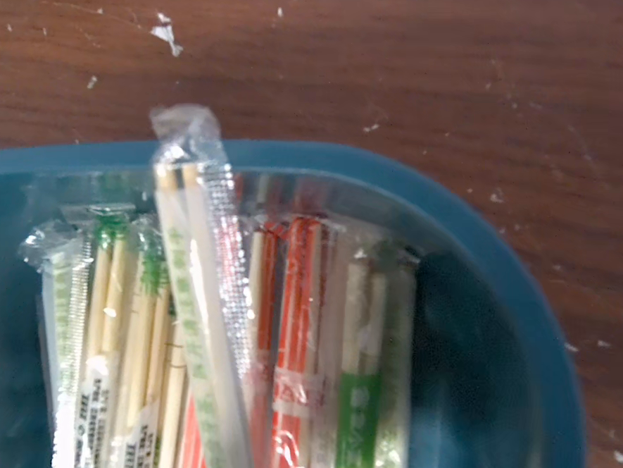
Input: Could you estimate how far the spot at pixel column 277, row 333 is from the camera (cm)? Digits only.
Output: 13.9
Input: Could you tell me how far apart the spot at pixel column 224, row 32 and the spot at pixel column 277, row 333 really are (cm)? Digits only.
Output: 10.8
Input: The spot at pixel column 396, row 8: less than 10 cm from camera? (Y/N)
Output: N
